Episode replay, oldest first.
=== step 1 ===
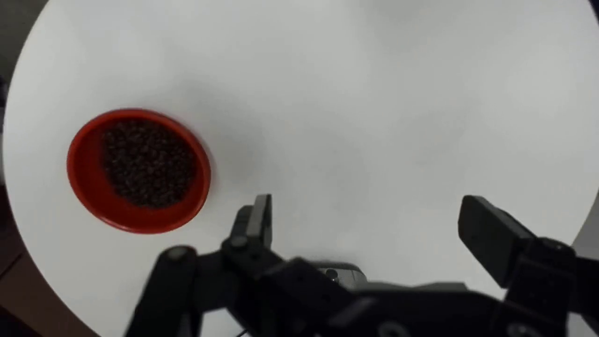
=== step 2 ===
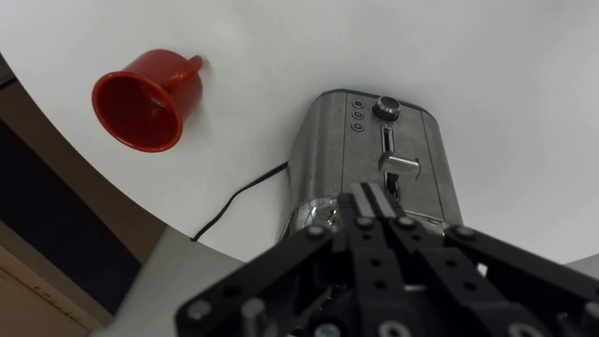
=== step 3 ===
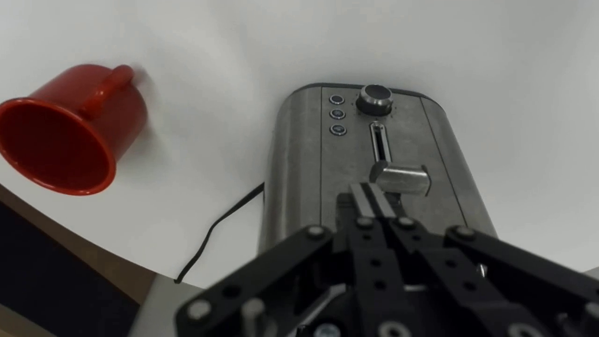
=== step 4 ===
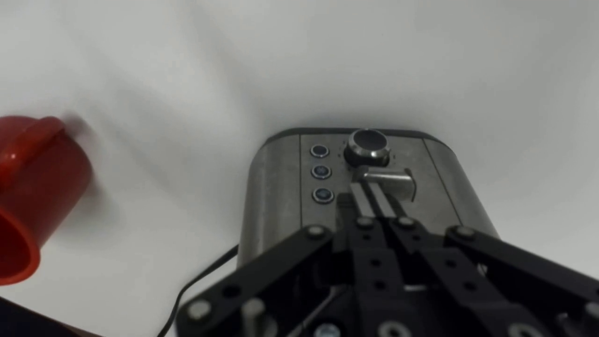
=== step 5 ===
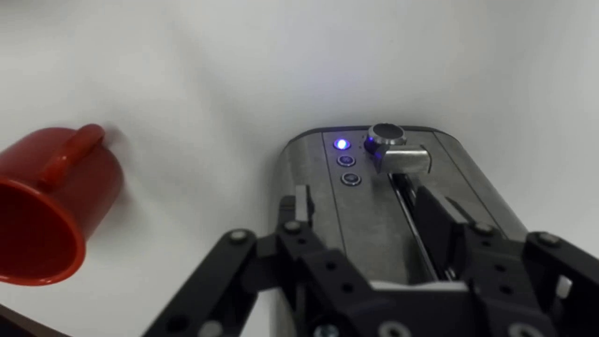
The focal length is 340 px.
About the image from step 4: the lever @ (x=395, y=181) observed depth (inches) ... 7.2
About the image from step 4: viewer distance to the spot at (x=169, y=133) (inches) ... 10.0
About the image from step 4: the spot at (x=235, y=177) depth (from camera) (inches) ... 11.0
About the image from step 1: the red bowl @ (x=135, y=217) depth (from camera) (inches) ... 17.9
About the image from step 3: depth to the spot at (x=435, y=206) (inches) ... 7.8
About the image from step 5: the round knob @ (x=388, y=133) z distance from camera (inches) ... 8.9
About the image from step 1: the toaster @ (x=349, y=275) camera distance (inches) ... 21.9
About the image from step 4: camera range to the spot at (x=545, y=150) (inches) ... 10.3
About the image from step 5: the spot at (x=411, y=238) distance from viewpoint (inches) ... 6.6
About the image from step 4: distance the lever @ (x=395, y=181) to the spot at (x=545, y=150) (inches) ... 6.2
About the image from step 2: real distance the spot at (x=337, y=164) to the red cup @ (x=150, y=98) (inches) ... 9.9
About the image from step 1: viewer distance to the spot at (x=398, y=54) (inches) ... 17.3
